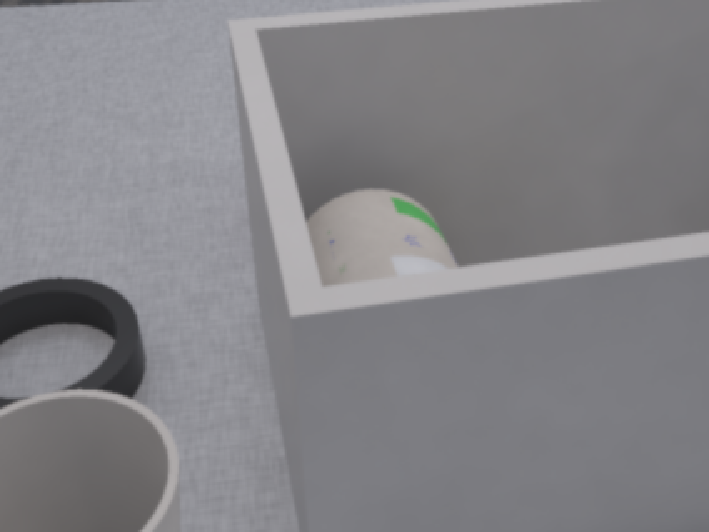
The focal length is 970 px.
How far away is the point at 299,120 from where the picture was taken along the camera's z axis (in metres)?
0.465

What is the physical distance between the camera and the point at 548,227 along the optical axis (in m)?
0.539

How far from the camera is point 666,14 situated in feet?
1.528

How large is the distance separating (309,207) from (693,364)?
0.736 feet

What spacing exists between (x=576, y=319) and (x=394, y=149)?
0.645ft

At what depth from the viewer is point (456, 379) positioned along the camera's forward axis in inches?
12.56

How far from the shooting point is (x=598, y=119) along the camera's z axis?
0.498 meters

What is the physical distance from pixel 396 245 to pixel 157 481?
132 millimetres

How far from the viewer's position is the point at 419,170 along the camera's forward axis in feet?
1.631

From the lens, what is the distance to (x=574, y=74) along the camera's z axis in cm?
47.8

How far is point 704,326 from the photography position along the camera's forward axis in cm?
32.7

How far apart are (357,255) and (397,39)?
4.45 inches

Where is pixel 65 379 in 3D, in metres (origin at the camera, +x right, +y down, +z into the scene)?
(-0.147, 0.058, 0.504)

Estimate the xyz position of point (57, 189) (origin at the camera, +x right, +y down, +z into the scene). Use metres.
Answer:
(-0.191, -0.049, 0.634)
